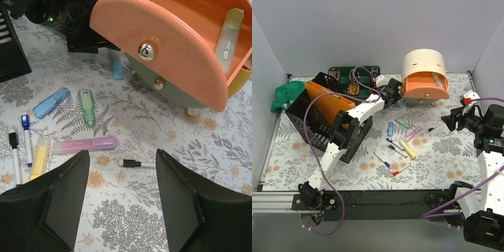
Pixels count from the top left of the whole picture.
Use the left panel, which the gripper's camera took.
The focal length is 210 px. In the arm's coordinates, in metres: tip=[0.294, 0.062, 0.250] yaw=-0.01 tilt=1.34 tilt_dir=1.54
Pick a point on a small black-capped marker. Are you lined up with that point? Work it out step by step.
Small black-capped marker: pixel (137, 163)
Going straight down, the gripper lands at: (113, 199)
Error right in the image ≈ 0.041 m
Error up in the image ≈ 0.061 m
Image right, in the arm's axes = (cos(yaw), sin(yaw)) = (cos(-0.01), sin(-0.01)) = (1.000, -0.010)
Image up, in the arm's axes = (-sin(yaw), cos(yaw)) = (0.010, 1.000)
Move = error right × image right + error up × image up = 0.041 × (1.000, -0.010) + 0.061 × (0.010, 1.000) = (0.042, 0.061) m
Target = tip + move = (0.294, 0.062) + (0.042, 0.061) = (0.336, 0.123) m
Length of the move = √(0.042² + 0.061²) = 0.074 m
Lined up (within 0.02 m)? 0.074 ≥ 0.02, so no
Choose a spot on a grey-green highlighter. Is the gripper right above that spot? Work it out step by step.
Grey-green highlighter: pixel (231, 33)
Going straight down, the gripper lands at: (113, 199)
Error right in the image ≈ 0.148 m
Error up in the image ≈ 0.184 m
Image right, in the arm's axes = (cos(yaw), sin(yaw)) = (cos(-0.01), sin(-0.01)) = (1.000, -0.010)
Image up, in the arm's axes = (-sin(yaw), cos(yaw)) = (0.010, 1.000)
Move = error right × image right + error up × image up = 0.148 × (1.000, -0.010) + 0.184 × (0.010, 1.000) = (0.150, 0.183) m
Target = tip + move = (0.294, 0.062) + (0.150, 0.183) = (0.444, 0.245) m
Length of the move = √(0.150² + 0.183²) = 0.237 m
Lined up (within 0.02 m)? 0.237 ≥ 0.02, so no
